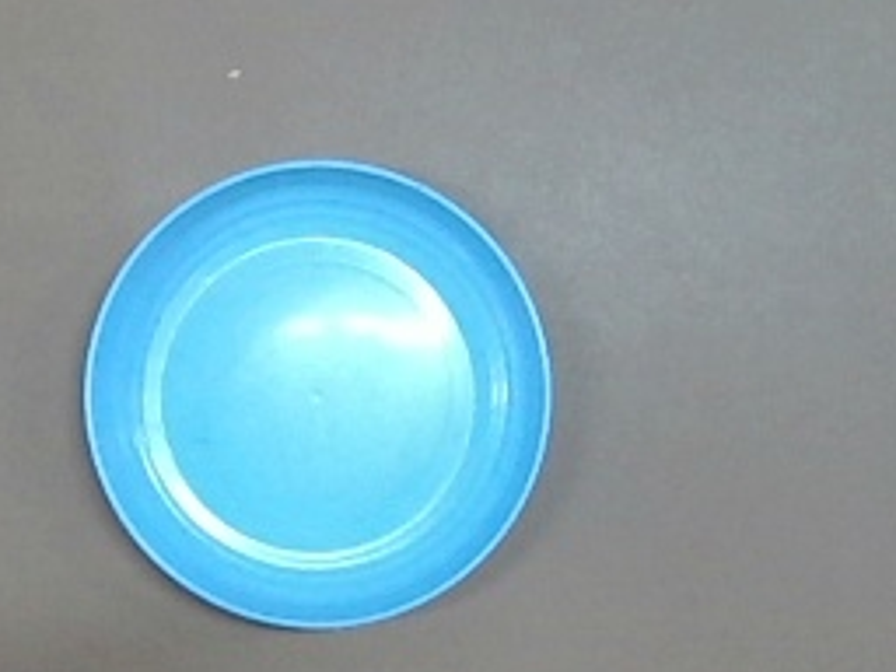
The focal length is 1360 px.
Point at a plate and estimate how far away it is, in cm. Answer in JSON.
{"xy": [320, 355], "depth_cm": 58.9}
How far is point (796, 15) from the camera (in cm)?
58.5
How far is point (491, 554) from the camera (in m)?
0.60
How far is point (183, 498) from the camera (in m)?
0.59
